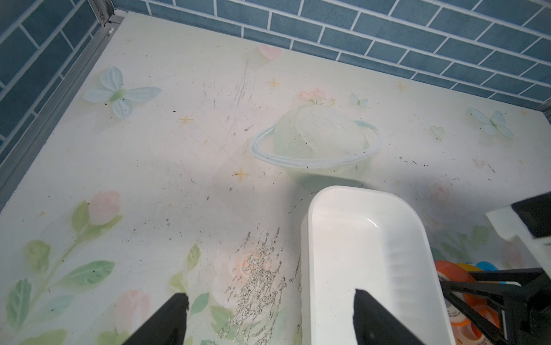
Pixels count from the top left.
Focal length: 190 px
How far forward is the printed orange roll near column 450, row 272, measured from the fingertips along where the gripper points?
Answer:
12.3 cm
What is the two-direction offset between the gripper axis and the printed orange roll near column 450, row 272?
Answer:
25.0 cm to the right; 13.3 cm down
